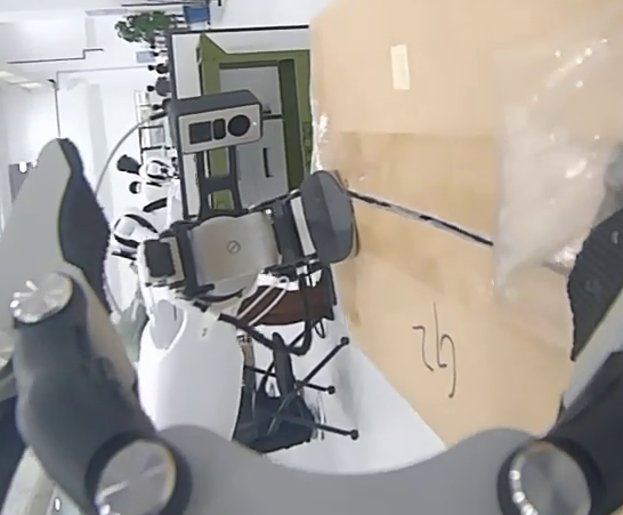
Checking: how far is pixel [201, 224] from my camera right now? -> 367 mm
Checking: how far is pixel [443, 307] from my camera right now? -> 261 mm
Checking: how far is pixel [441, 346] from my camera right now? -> 272 mm
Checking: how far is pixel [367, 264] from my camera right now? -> 353 mm
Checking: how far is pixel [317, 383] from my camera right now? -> 3958 mm
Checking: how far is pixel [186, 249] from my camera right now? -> 360 mm
